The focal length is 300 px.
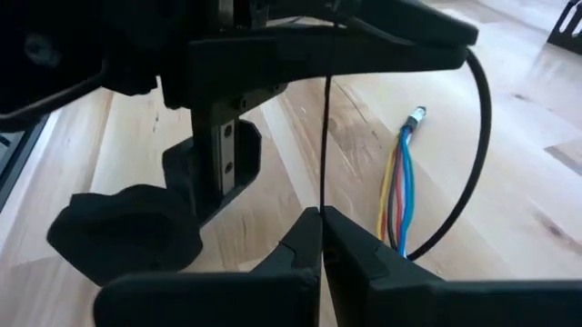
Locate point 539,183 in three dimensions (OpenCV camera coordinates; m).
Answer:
(0.158, 0.012, 0.186)

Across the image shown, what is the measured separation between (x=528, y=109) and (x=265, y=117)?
218 millimetres

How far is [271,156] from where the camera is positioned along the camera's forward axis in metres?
0.21

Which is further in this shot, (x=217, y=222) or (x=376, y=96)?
(x=376, y=96)

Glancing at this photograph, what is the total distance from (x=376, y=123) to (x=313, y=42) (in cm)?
15.7

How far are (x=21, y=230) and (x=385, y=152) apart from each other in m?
0.24

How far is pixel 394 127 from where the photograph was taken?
0.23 meters

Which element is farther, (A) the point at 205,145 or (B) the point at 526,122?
(B) the point at 526,122

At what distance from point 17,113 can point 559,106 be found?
1.102ft

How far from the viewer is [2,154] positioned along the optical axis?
22.6 cm

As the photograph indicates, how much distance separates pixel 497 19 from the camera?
0.37 meters

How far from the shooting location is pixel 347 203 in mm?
182

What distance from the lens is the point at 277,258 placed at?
6.6cm

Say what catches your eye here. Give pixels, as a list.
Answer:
- thin black plastic ziptie (325, 127)

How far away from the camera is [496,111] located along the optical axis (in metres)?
0.24

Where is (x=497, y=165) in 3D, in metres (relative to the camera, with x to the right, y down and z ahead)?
(0.139, 0.001, 0.198)

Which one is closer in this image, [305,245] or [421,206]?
[305,245]

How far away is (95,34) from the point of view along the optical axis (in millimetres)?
85
